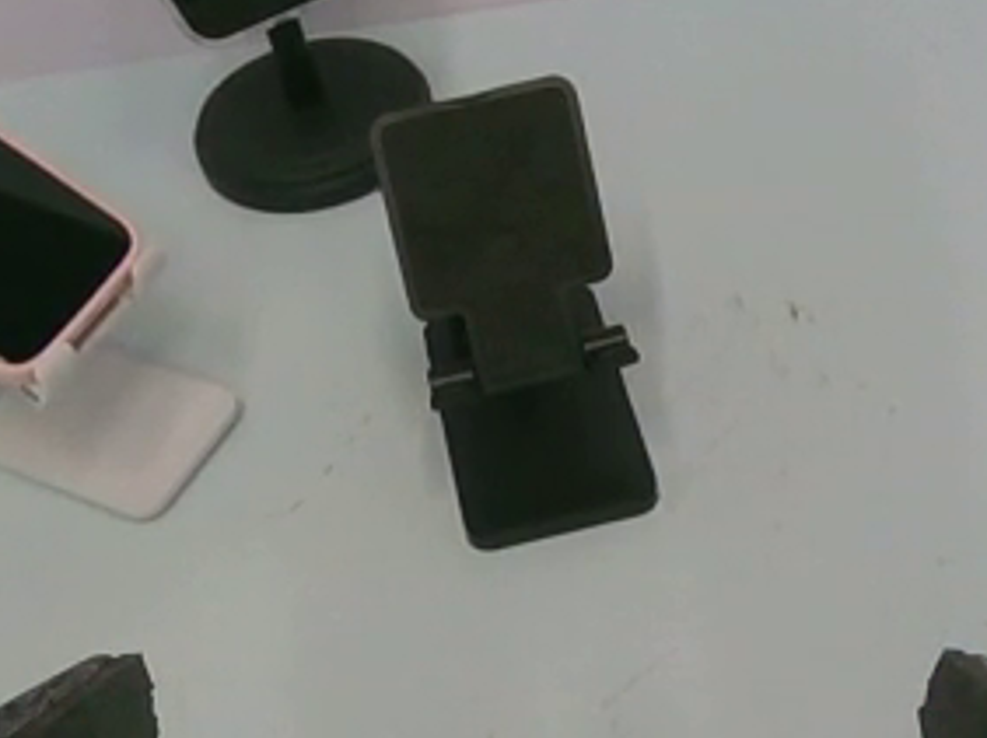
Query: In a 1x2 grid whose cells are indexed by decreasing x, which cell contains the white stand @ <127, 431>, column 0 or column 1?
Result: column 1
Query: Suppose the image is mirrored so that its top and bottom trade places. Is the white stand @ <127, 431> then on the right or left side?
Result: left
